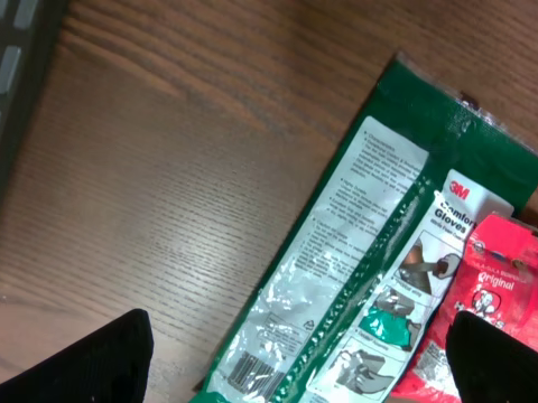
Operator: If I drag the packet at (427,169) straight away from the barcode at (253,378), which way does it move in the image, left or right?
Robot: right
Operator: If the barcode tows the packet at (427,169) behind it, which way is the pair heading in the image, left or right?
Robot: left
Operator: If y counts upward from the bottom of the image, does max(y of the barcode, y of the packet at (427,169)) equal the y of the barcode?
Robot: no
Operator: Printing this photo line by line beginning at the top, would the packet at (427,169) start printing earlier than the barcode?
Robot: yes
